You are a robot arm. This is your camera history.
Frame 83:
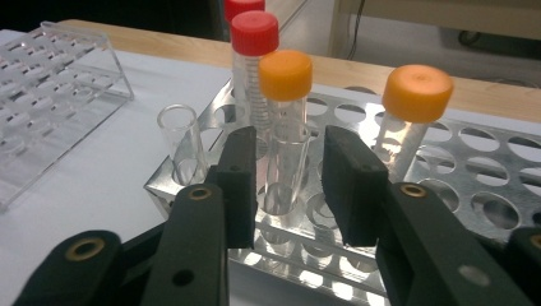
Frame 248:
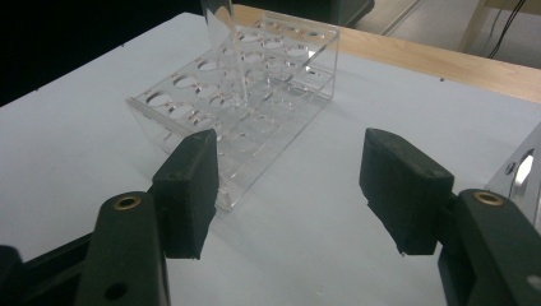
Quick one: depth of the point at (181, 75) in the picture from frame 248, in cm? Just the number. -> 20.4
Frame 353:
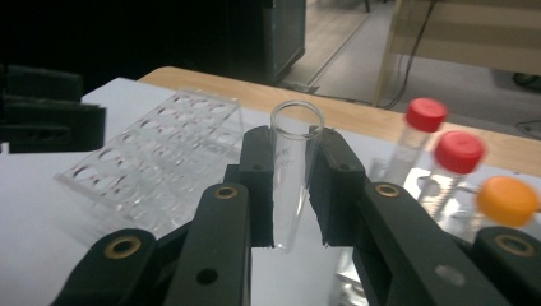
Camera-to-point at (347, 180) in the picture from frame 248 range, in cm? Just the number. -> 21.4
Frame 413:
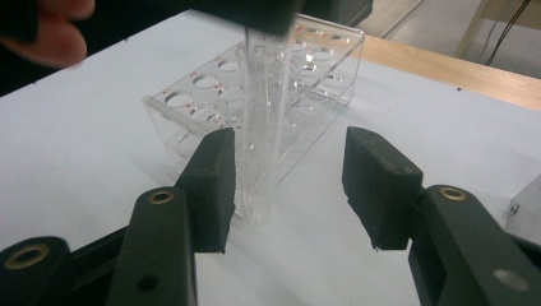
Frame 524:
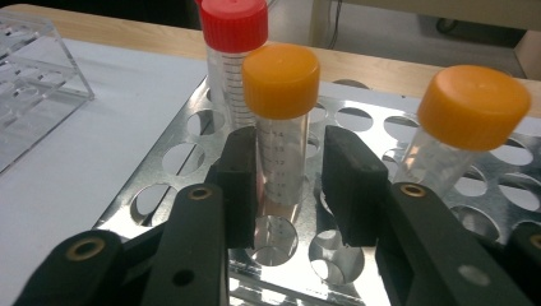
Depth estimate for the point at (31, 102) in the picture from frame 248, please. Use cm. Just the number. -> 32.2
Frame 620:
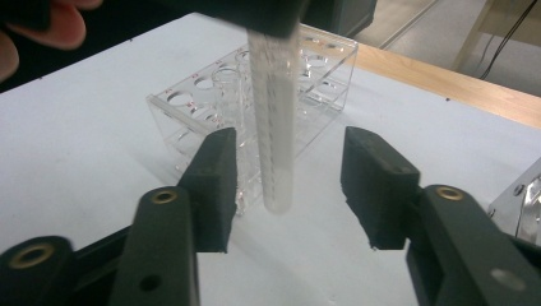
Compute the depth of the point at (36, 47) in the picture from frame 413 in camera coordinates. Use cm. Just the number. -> 8.3
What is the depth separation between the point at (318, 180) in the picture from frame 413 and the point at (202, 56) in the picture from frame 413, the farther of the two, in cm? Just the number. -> 13.1
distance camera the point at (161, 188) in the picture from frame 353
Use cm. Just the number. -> 22.2
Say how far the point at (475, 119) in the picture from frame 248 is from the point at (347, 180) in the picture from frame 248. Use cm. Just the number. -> 13.6
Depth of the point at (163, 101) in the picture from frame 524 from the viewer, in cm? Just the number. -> 25.9
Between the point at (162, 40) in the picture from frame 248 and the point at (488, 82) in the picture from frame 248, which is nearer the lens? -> point at (488, 82) in the picture from frame 248
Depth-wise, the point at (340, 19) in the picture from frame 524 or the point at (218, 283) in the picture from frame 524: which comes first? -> point at (218, 283) in the picture from frame 524
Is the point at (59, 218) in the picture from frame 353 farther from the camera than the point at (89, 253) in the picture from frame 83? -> yes
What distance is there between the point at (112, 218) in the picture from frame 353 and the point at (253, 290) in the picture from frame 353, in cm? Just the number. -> 12.2
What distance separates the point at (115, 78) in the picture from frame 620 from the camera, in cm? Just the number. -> 32.9
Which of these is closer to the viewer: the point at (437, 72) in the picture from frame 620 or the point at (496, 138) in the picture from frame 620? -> point at (496, 138) in the picture from frame 620
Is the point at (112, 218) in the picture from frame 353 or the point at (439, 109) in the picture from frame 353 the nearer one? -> point at (439, 109) in the picture from frame 353
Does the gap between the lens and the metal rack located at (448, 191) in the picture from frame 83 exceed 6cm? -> yes
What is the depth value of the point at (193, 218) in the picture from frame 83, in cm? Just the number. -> 6.5
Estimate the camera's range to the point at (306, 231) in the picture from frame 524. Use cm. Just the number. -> 8.9
